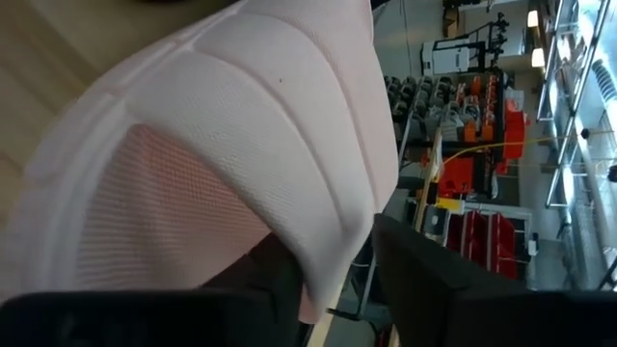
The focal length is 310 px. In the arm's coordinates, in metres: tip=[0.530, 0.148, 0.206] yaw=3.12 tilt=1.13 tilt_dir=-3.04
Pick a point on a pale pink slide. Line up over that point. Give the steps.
Pale pink slide: pixel (222, 146)
Going straight down, the gripper lands at: (213, 208)
Gap right in the picture ≈ -0.034 m (measured in the arm's xy plane; from this camera angle, the point appears right of the landing spot)
Gap up in the picture ≈ 0.033 m
Picture right, in the arm's axes = (cos(yaw), sin(yaw)) = (cos(3.12), sin(3.12)) = (-1.000, 0.022)
Picture up, in the arm's axes = (-sin(yaw), cos(yaw)) = (-0.022, -1.000)
Move = gap right × picture right + gap up × picture up = -0.034 × (-1.000, 0.022) + 0.033 × (-0.022, -1.000) = (0.033, -0.034) m
New position = tip + move = (0.530, 0.148) + (0.033, -0.034) = (0.563, 0.114) m
Distance to move = √(0.033² + (-0.034)²) = 0.047 m
Lined up already (within 0.02 m)? 0.047 ≥ 0.02, so no
